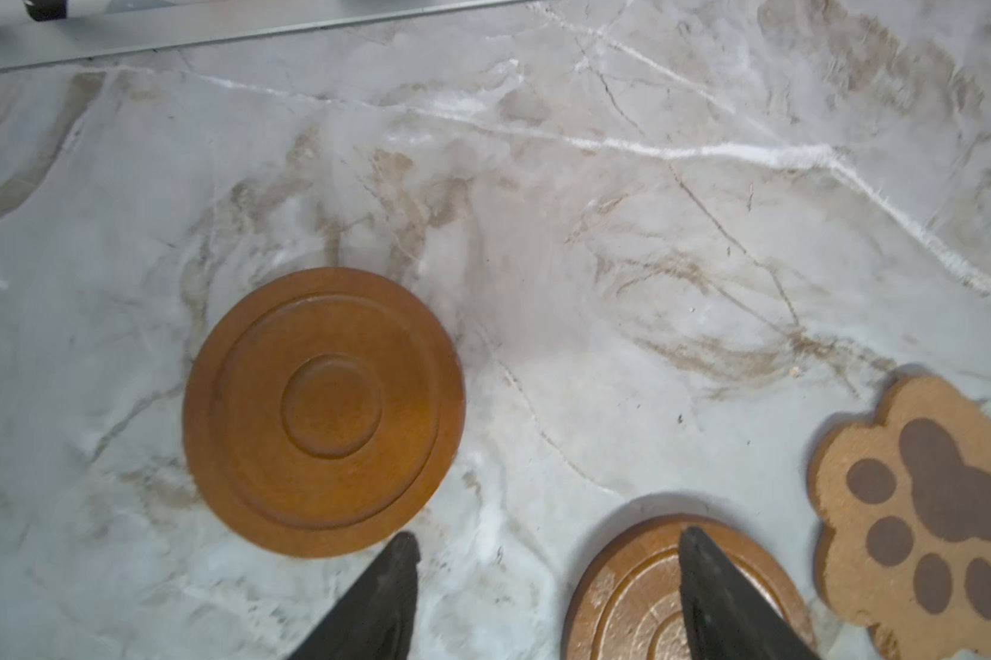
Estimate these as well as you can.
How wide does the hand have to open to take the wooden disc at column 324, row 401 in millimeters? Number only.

107

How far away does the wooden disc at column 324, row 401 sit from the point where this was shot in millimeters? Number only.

166

